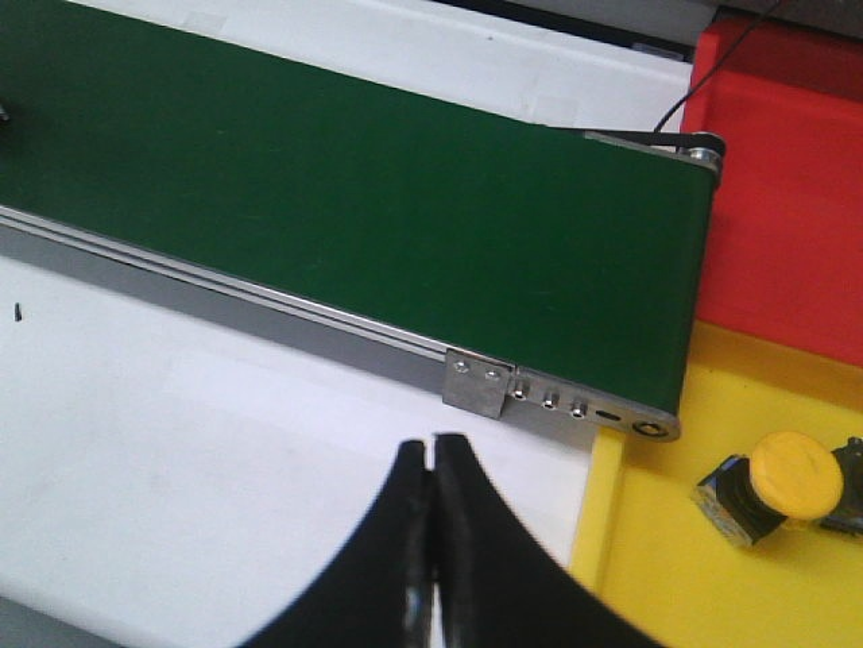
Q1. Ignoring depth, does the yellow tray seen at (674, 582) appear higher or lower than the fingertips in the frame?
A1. Lower

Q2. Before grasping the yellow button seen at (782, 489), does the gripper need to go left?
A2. No

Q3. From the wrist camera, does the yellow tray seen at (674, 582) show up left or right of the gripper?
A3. Right

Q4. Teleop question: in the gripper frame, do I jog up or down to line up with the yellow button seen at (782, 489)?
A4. Down

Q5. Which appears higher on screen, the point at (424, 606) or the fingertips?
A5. The fingertips

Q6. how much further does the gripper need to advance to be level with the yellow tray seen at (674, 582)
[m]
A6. About 0.169 m

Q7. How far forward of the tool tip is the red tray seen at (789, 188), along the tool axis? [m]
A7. About 0.359 m

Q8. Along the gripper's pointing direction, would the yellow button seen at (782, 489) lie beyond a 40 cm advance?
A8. No

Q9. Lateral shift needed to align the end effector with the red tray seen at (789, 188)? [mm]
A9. 240 mm right

